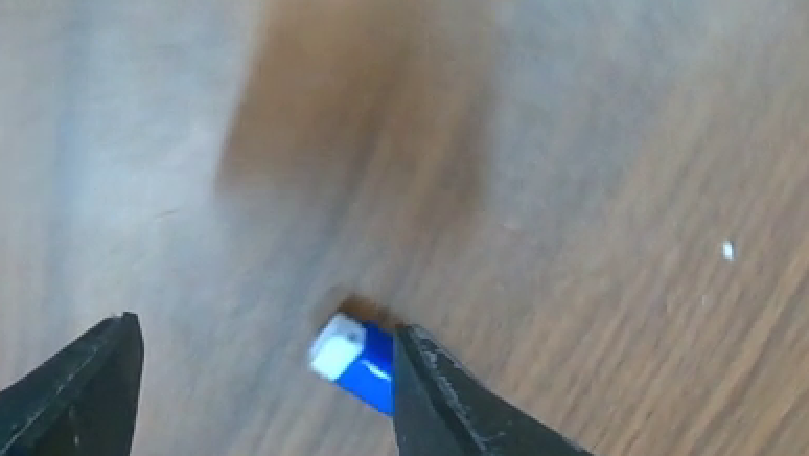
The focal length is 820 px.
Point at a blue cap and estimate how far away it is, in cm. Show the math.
Location: (358, 365)
Opposite edges: (345, 390), (382, 329)
Apparent size = √((382 − 345)² + (390 − 329)²) = 71 px
Physical size ≈ 1.6 cm
Depth = focal length × physical size ÷ apparent size = 820 × 1.6 ÷ 71 = 18.5 cm
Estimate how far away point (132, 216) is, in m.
0.186
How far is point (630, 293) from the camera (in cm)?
18.2
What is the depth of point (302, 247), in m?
0.185
